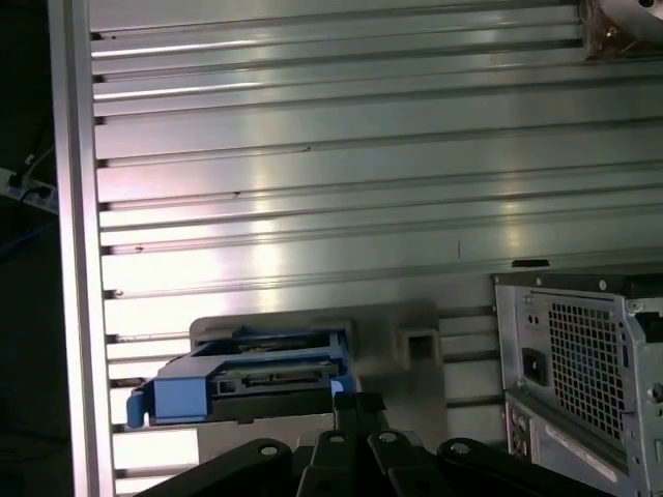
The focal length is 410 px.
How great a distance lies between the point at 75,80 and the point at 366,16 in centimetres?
27.7

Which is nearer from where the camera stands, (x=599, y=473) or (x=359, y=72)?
(x=599, y=473)

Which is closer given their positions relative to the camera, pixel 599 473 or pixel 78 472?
pixel 599 473

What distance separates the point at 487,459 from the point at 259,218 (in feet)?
0.980

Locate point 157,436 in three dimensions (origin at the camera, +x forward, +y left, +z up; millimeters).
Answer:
(365, 153, -164)

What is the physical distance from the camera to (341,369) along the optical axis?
22.3 cm

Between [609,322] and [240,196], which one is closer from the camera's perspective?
[609,322]

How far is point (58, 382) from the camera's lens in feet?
3.942

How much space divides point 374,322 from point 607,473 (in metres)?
0.189

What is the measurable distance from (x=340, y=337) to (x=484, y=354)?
14.4 cm

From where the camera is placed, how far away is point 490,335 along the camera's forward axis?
367 mm

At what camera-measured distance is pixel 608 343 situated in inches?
9.14

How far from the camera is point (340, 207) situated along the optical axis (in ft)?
1.223

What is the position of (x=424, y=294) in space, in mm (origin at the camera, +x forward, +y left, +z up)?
(368, -85, -37)

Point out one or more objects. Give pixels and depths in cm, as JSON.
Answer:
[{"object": "disk", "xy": [250, 378], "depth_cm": 21.4}]

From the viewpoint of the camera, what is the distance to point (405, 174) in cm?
37.3

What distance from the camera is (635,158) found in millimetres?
373

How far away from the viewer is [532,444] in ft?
1.002
